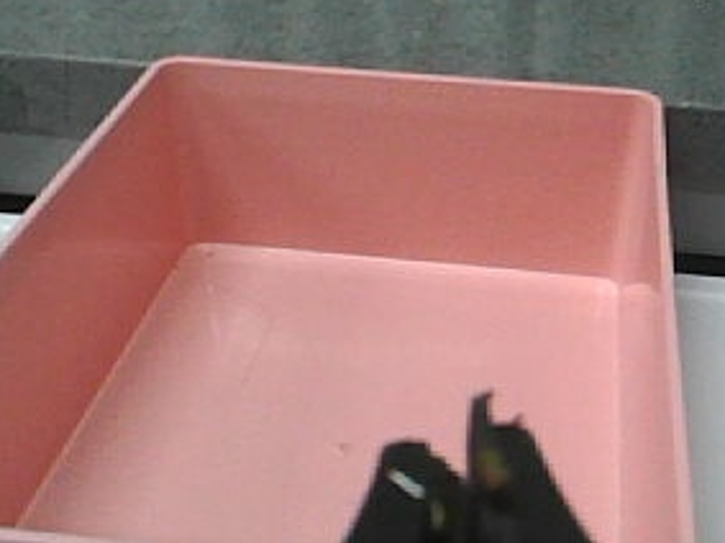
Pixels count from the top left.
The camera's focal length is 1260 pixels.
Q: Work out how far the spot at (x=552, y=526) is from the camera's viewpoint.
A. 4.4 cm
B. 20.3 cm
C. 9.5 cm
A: C
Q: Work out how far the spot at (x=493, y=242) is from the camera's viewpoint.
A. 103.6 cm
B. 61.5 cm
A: B
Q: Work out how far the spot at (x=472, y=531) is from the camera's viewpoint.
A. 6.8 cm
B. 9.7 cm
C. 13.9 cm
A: B
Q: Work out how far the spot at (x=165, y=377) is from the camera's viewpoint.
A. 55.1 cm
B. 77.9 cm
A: A
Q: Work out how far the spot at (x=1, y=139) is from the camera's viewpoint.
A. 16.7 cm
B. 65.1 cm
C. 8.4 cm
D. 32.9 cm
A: B
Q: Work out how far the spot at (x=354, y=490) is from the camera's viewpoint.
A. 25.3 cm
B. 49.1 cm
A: B
